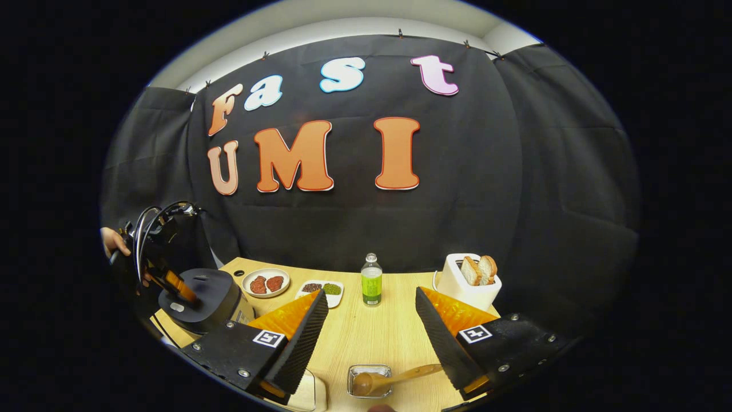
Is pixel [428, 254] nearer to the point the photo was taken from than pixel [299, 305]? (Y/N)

N

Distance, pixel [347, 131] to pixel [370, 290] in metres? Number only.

0.589

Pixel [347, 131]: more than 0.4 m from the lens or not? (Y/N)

Y

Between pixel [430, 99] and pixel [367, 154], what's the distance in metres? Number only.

0.347

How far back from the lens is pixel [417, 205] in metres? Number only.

0.637

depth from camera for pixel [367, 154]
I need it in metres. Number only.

0.610

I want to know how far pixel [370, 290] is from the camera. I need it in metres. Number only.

0.457

